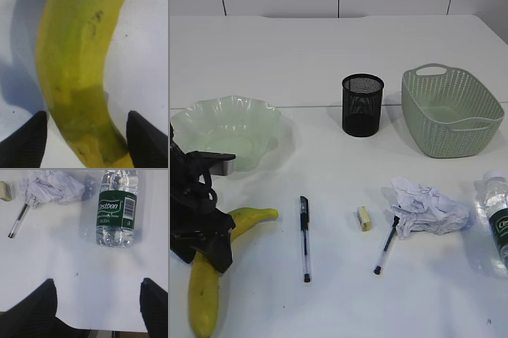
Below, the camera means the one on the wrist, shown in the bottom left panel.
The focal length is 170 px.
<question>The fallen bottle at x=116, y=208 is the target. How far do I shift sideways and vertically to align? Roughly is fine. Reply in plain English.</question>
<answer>Aiming the tool tip at the fallen bottle at x=116, y=208 without moving forward requires 0.03 m right and 0.02 m up.</answer>
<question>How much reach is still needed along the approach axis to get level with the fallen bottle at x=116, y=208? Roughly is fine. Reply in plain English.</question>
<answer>The fingertips would draw even with the fallen bottle at x=116, y=208 after a forward move of 0.16 m.</answer>
